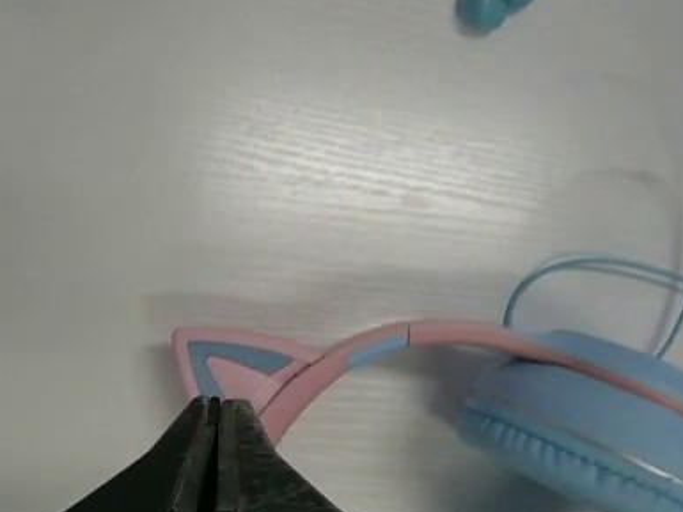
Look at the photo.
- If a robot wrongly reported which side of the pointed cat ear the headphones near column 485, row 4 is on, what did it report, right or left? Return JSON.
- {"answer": "left"}
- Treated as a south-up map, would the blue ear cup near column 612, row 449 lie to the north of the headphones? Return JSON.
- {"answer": "yes"}
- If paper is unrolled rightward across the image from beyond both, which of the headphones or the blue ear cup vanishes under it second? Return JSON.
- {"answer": "the blue ear cup"}
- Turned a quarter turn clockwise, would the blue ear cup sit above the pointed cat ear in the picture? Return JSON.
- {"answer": "no"}
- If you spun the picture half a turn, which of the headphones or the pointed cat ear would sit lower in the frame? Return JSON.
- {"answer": "the headphones"}
